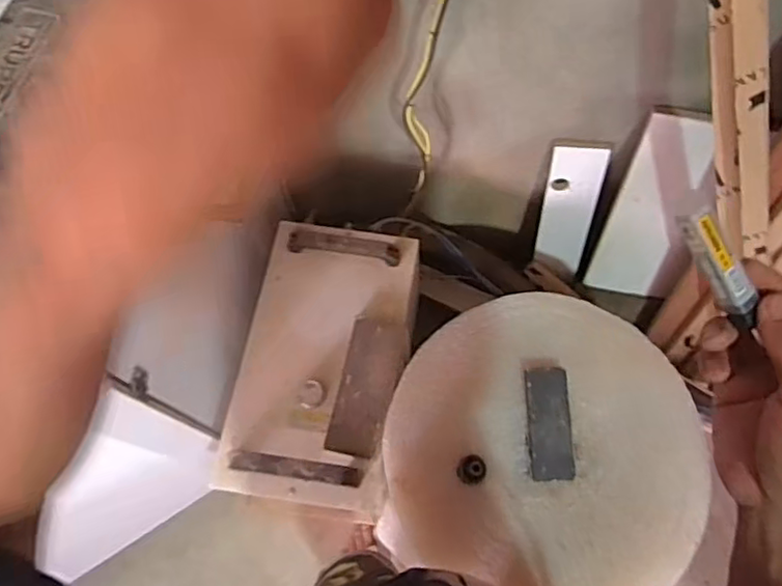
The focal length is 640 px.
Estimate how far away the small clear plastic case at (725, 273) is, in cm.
38.7
